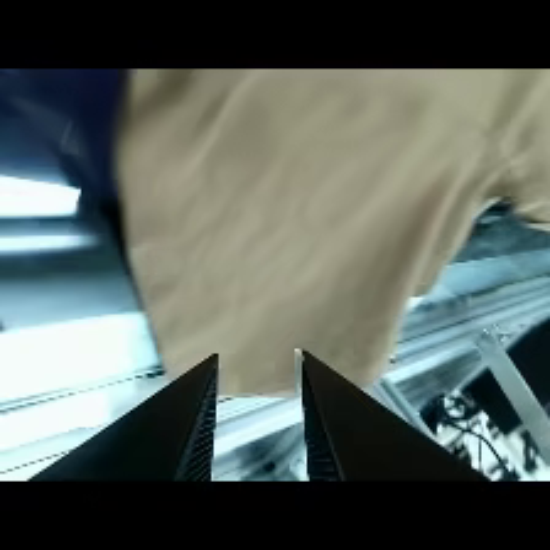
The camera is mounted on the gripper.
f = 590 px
Which is closer to where the photo was taken from, the spot at (524,190) or the spot at (89,141)? The spot at (89,141).
Give the 3D distance separating the spot at (249,376) and the spot at (534,259). (Unit: mm) About 271 mm.
Pick the nearer of the spot at (143,232) and the spot at (249,376). The spot at (143,232).
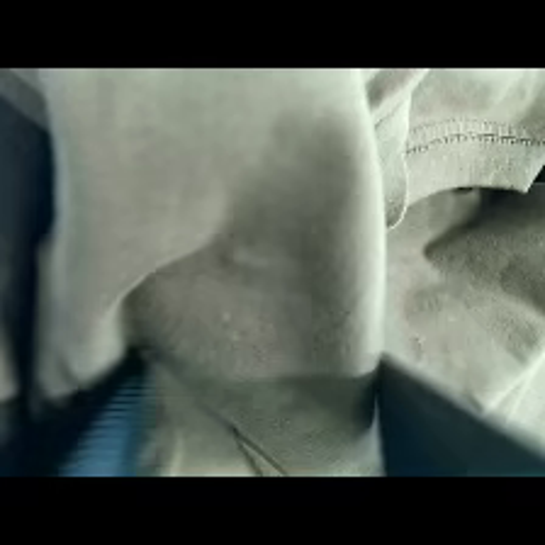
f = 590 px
Give the 3D distance separating the spot at (446,176) and the spot at (465,190). (Unit: mm) About 26 mm.
